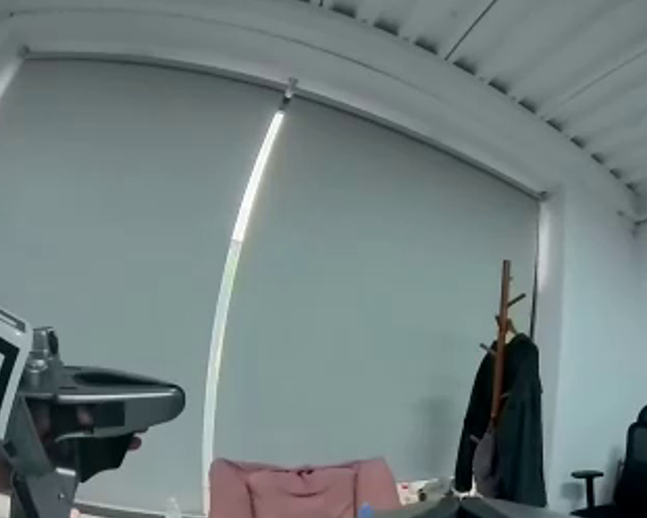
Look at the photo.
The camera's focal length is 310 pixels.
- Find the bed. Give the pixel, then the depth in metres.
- I can't tell, because I don't see any bed.
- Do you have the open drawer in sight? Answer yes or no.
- No
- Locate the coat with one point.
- (504, 427)
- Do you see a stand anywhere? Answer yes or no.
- Yes
